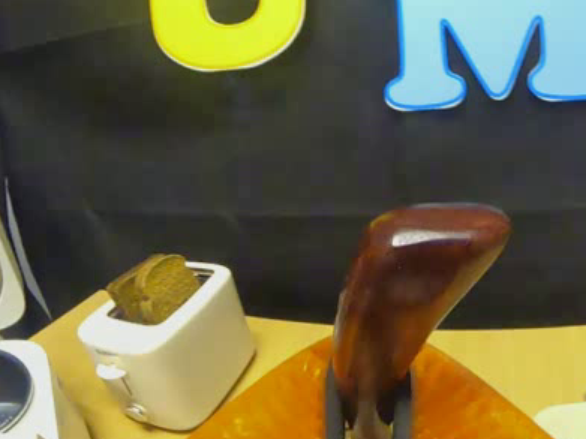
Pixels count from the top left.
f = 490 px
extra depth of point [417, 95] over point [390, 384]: 20.5 inches
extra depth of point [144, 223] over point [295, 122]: 6.8 inches
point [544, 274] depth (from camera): 25.1 inches
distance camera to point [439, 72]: 23.8 inches
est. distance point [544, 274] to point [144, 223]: 27.4 inches
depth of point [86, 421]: 22.0 inches
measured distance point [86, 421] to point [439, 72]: 29.0 inches
